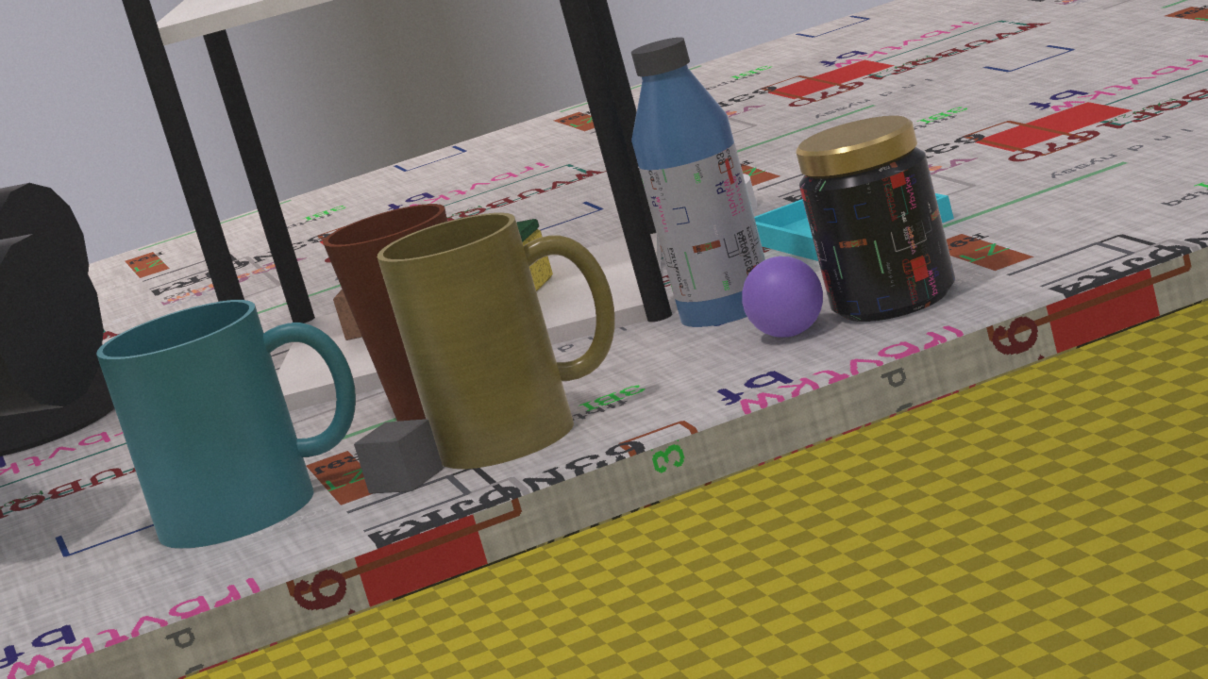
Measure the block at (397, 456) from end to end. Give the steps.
Physical size: about 3.8 cm
Endpoints: (362, 468), (435, 445)
Apparent size = sqrt((435 - 362)^2 + (468 - 445)^2) = 77 px
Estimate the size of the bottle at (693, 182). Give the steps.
Physical size: about 15.9 cm
Endpoints: (656, 42), (731, 321)
Apparent size = sqrt((731 - 656)^2 + (321 - 42)^2) = 289 px
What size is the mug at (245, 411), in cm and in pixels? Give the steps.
Physical size: about 11.7 cm
Endpoints: (129, 450), (352, 376)
Apparent size = sqrt((352 - 129)^2 + (450 - 376)^2) = 235 px
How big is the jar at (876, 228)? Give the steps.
Physical size: about 10.7 cm
Endpoints: (850, 122), (898, 316)
Apparent size = sqrt((898 - 850)^2 + (316 - 122)^2) = 200 px
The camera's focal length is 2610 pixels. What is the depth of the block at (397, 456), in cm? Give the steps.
Distance = focal length * physical size / apparent size = 2610 * 3.8 / 77 = 128.8 cm
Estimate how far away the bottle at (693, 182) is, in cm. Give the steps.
Distance = focal length * physical size / apparent size = 2610 * 15.9 / 289 = 143.6 cm
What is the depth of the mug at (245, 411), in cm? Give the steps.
Distance = focal length * physical size / apparent size = 2610 * 11.7 / 235 = 129.9 cm
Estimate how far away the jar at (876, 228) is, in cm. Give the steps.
Distance = focal length * physical size / apparent size = 2610 * 10.7 / 200 = 139.6 cm
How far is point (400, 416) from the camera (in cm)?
141.7
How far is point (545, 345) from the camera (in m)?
1.31
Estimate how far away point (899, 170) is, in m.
1.34
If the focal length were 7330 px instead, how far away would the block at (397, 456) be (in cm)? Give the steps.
Distance = focal length * physical size / apparent size = 7330 * 3.8 / 77 = 361.7 cm
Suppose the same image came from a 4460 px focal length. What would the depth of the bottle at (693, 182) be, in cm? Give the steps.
Distance = focal length * physical size / apparent size = 4460 * 15.9 / 289 = 245.4 cm
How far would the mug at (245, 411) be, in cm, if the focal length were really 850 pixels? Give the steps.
Distance = focal length * physical size / apparent size = 850 * 11.7 / 235 = 42.3 cm
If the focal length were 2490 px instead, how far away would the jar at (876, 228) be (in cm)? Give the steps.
Distance = focal length * physical size / apparent size = 2490 * 10.7 / 200 = 133.2 cm
